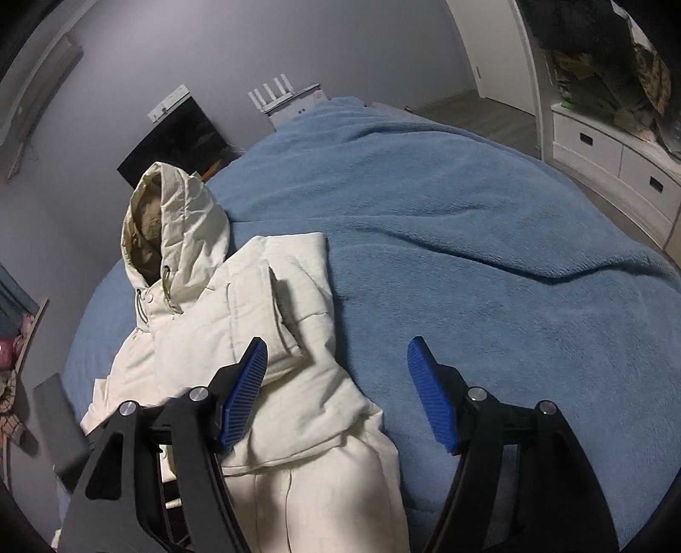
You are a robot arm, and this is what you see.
Is distance camera to the blue blanket seen at (490,238) smaller than 38 centimeters? True or false? Answer: true
Find the real distance, not the image one, between the point at (160,123) and the cream hooded puffer jacket seen at (238,340). Answer: approx 175.3 centimeters
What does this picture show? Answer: A black gripper reaches toward a cream hooded jacket laid on a bed with a blue cover, in a room with pale walls, a dark screen and white drawers.
What's farther from the viewpoint: the blue fleece-covered bed seen at (490,264) or the point at (152,297)? Answer: The point at (152,297), by depth.
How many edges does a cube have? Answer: A cube has twelve edges.
the depth at the point at (160,123)? Answer: 116.0 centimeters or so.
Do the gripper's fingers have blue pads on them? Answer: Yes, both gripper fingers have blue pads.
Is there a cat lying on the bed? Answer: No, there is no cat on the bed.
